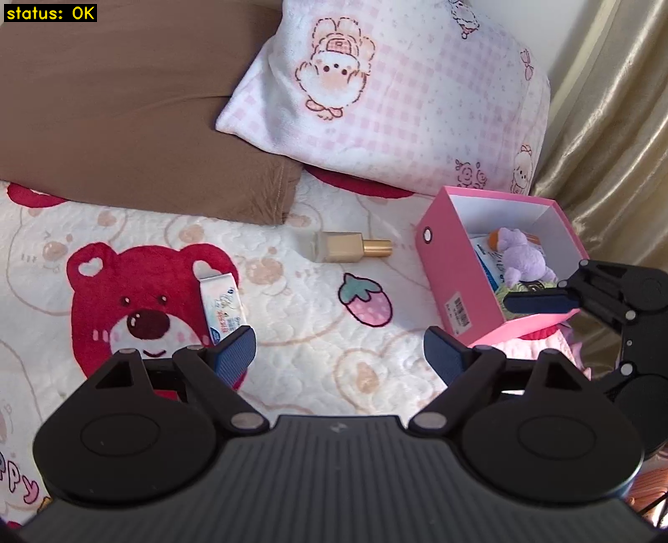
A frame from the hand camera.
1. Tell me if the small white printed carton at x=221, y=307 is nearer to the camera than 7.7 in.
no
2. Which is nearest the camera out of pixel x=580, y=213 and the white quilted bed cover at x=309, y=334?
The white quilted bed cover at x=309, y=334 is closer.
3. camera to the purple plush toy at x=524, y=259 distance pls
Around 15.4 in.
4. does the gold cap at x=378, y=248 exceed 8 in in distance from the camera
yes
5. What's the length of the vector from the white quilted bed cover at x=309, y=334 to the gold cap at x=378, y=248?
The distance is about 6.1 in.
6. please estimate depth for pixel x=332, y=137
15.1 in or so.
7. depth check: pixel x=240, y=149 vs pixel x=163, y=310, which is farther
pixel x=240, y=149
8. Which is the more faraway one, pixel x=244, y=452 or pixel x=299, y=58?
Pixel x=299, y=58.
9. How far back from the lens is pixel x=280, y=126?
14.4 in, roughly.
